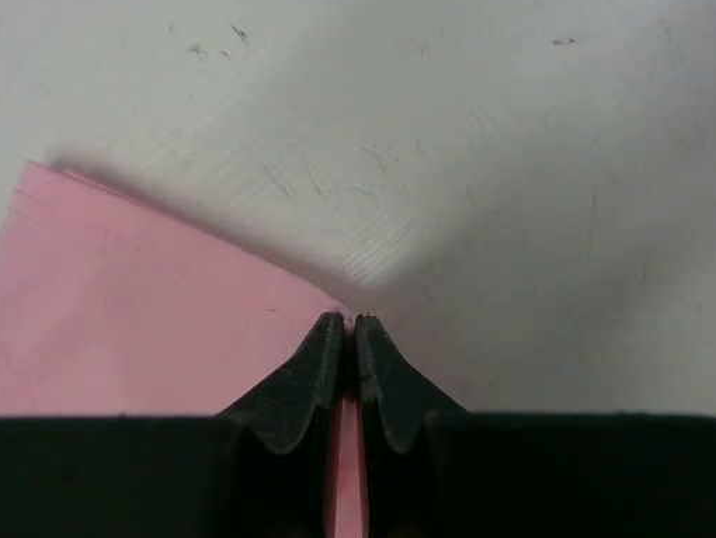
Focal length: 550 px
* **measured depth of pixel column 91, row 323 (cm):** 19
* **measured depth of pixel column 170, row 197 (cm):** 19
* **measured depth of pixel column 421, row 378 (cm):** 10
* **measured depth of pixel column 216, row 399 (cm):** 18
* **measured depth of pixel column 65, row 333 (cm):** 19
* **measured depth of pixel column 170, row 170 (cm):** 19
